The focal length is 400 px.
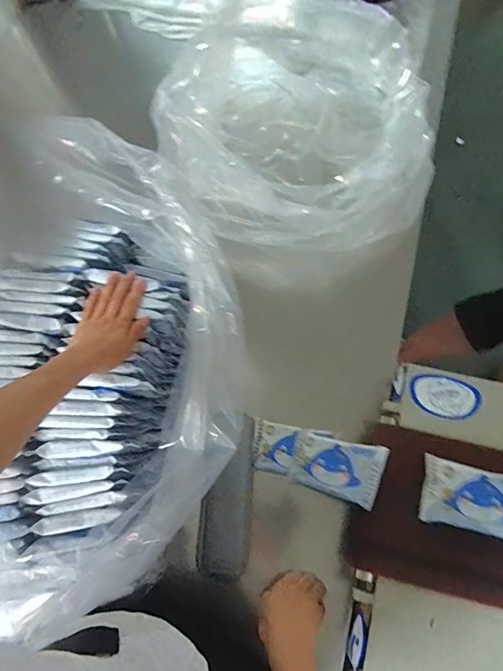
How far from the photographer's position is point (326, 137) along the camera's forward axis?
0.87 metres

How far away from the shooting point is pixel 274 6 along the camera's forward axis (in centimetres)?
100.5

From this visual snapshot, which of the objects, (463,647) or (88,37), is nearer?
(463,647)

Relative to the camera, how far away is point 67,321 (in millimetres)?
611

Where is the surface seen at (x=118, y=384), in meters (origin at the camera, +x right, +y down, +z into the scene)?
(-0.184, 0.070, 0.564)

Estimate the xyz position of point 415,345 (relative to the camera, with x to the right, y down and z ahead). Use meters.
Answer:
(0.441, 0.032, 1.072)

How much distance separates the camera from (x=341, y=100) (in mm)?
942

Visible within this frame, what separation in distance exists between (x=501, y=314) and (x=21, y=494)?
1.03m

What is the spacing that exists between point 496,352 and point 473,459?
0.53 metres

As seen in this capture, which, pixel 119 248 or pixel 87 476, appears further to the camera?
pixel 119 248

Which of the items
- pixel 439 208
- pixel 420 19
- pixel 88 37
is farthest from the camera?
pixel 439 208

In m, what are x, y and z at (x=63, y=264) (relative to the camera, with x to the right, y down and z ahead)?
(-0.288, -0.106, 0.640)

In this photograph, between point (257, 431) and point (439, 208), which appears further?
point (439, 208)

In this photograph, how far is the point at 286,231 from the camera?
76.5cm

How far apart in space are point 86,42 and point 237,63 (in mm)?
558

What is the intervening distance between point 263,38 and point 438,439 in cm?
91.0

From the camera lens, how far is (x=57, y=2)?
3.833 ft

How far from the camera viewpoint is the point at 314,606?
52.1 cm

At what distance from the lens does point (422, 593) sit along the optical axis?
49.9 centimetres

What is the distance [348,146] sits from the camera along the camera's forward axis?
85.0cm

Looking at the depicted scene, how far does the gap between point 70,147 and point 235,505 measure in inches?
20.73

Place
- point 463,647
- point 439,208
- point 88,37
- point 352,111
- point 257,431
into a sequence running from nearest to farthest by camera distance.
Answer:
1. point 463,647
2. point 257,431
3. point 352,111
4. point 88,37
5. point 439,208

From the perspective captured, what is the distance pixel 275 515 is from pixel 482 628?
2.208 feet
